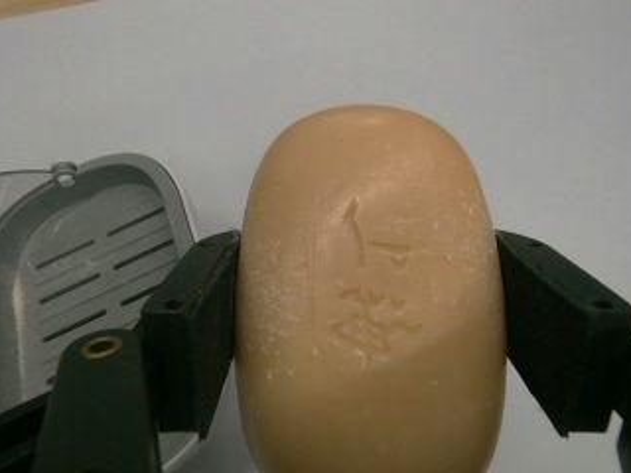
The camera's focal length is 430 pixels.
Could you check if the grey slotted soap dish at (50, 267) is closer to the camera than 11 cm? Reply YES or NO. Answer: NO
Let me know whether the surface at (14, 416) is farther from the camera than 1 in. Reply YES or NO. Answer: YES
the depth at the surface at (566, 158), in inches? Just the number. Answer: 10.4
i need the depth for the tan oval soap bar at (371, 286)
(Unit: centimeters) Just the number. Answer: 7.4
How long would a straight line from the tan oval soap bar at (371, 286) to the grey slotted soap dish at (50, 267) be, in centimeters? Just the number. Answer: 15.3
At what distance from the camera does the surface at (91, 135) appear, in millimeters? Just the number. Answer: 251
